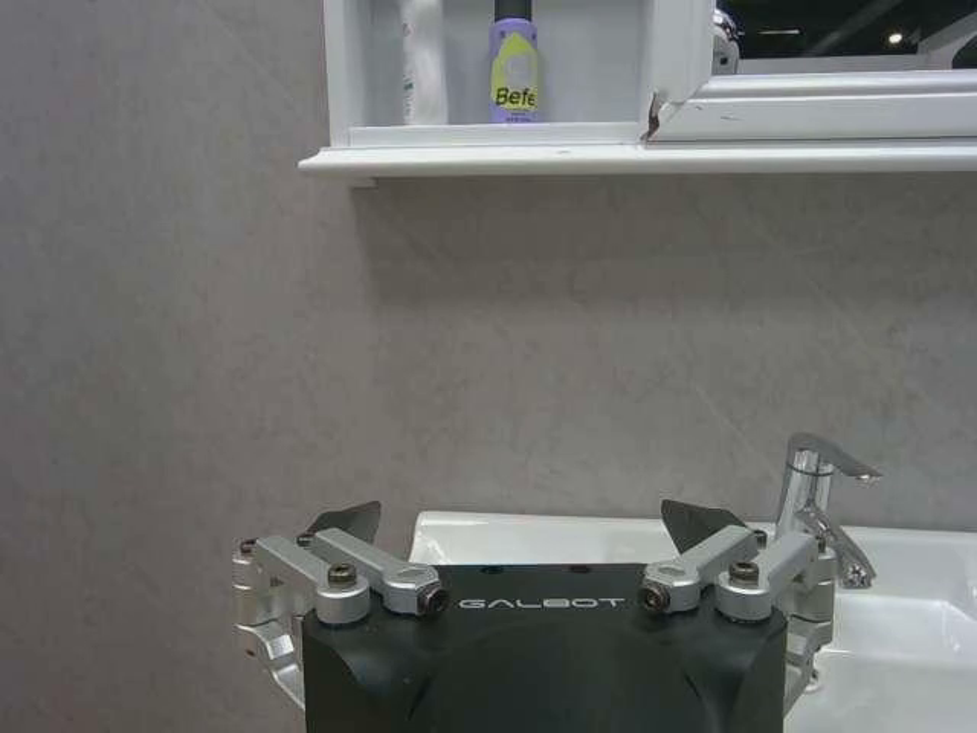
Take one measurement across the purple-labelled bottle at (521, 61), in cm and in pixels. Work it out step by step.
True span ≈ 4.4 cm
Edges: (490, 61), (539, 62)
Span in pixels = √((539 - 490)² + (62 - 61)²) = 49 px
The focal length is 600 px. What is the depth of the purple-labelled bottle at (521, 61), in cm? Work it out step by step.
Distance from the camera = focal length · true span / span in pixels = 600 · 4.4 / 49 = 53.9 cm
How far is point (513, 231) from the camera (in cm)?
62.6
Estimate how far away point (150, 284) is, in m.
0.683
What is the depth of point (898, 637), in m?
0.578
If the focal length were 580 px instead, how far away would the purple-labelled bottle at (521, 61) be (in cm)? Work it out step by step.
Distance from the camera = focal length · true span / span in pixels = 580 · 4.4 / 49 = 52.1 cm
